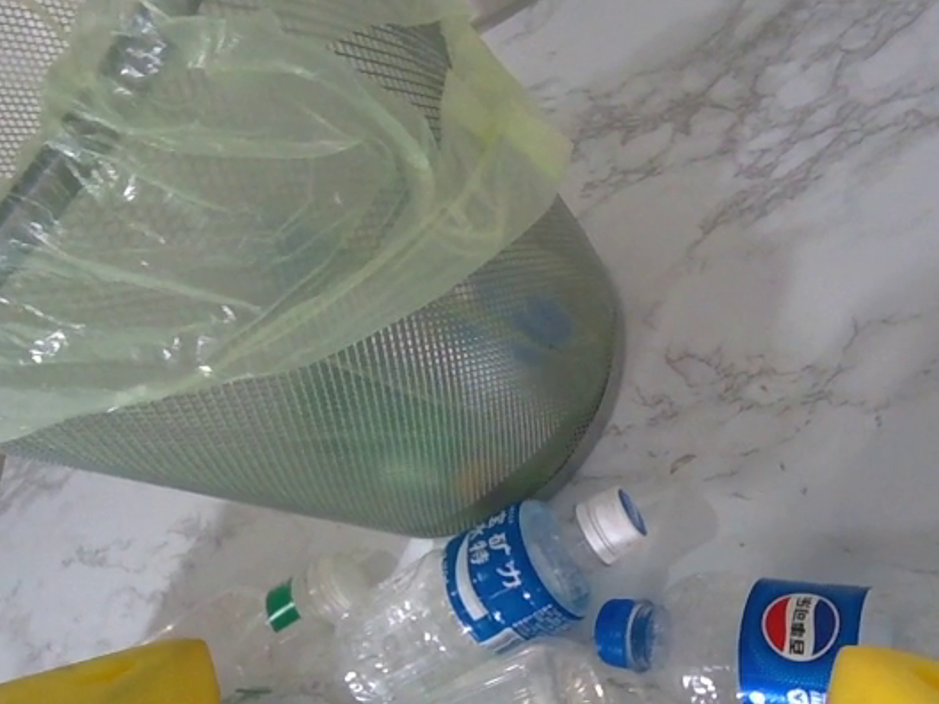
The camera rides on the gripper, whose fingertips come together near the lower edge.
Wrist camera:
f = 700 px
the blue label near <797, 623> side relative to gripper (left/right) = right
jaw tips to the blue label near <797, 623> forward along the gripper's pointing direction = 12.7 cm
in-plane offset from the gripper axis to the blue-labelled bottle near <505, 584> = left: 0.8 cm; down: 12.6 cm
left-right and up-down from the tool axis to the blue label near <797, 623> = right: 9.8 cm; down: 10.2 cm
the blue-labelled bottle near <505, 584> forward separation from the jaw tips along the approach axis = 17.9 cm
